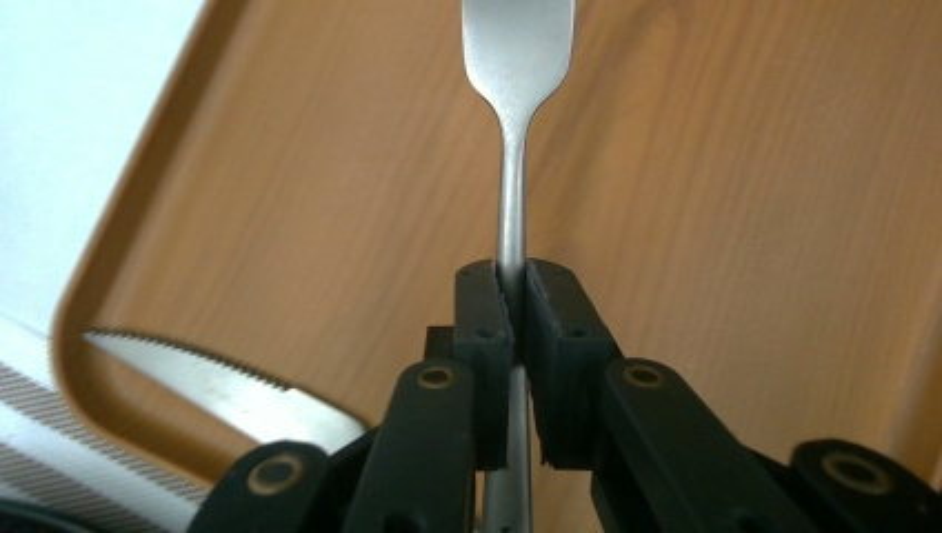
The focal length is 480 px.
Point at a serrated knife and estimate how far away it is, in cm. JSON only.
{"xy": [216, 376], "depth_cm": 16.0}
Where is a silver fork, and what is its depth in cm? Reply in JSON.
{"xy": [514, 123], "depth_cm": 9.6}
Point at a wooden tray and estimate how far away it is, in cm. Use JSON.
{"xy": [734, 209], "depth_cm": 16.0}
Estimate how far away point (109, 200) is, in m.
0.16
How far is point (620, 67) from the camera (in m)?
0.17
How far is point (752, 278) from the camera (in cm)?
15.8
